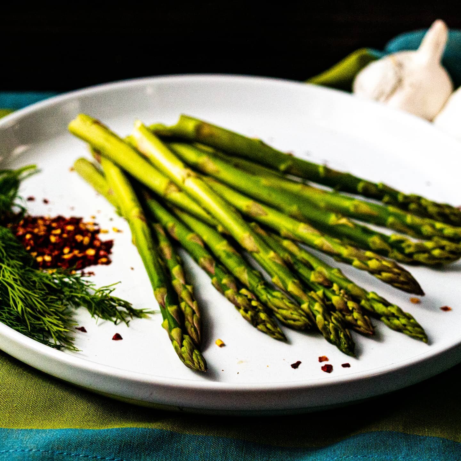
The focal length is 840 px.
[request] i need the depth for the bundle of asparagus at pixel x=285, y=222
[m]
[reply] 0.382 m
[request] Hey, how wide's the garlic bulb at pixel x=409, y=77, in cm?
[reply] 5.3 cm
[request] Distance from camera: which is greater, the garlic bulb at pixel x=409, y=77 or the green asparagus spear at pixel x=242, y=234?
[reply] the garlic bulb
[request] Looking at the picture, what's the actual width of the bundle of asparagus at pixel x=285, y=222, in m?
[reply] 0.105 m
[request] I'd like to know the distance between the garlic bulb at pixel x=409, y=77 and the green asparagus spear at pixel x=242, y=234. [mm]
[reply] 189 mm
